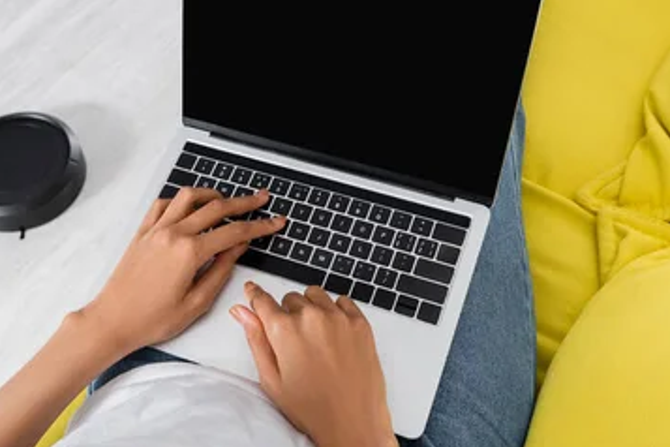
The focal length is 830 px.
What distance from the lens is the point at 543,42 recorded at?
1040 mm

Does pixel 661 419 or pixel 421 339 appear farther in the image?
pixel 421 339

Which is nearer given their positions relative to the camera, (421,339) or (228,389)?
(228,389)

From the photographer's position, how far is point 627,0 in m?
1.06

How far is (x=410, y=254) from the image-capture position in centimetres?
83

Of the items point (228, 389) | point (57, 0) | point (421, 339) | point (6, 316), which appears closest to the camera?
point (228, 389)

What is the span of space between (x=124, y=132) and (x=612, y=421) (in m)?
1.00

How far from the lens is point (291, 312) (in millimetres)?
728

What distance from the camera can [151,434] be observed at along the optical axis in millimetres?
560

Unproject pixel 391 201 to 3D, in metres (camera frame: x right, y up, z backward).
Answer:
(0.06, 0.02, -0.86)

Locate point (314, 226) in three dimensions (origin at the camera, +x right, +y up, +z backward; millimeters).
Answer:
(-22, -3, -846)

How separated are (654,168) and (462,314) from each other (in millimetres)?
283

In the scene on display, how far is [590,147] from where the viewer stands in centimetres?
97

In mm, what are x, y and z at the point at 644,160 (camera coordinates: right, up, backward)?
(339, 70, -933)

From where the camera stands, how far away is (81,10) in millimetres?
1570

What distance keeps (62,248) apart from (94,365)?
0.62 meters

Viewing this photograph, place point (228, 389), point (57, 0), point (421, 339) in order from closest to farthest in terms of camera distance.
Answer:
1. point (228, 389)
2. point (421, 339)
3. point (57, 0)

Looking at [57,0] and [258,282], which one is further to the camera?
[57,0]

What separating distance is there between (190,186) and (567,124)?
0.45 m

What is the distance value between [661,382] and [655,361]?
0.02 meters

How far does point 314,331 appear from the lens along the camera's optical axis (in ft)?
2.32

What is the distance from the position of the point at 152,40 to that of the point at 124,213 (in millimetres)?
382

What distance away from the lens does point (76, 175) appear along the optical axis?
4.29 ft
